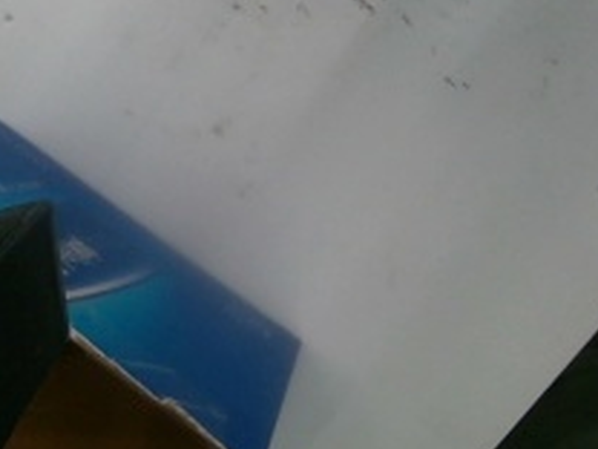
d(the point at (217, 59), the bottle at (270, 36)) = not in this picture
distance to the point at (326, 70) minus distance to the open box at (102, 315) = 113 millimetres
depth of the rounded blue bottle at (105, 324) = rounded blue bottle not found
